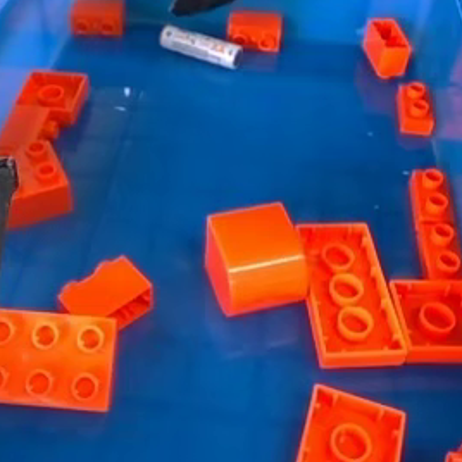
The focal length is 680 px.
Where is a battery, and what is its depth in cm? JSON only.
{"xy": [197, 45], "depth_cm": 36.5}
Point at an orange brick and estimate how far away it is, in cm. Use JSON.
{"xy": [47, 359], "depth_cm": 22.0}
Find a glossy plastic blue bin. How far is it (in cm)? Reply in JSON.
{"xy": [178, 140], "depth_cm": 32.5}
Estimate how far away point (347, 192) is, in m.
0.303
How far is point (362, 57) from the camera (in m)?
0.381
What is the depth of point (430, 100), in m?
0.343
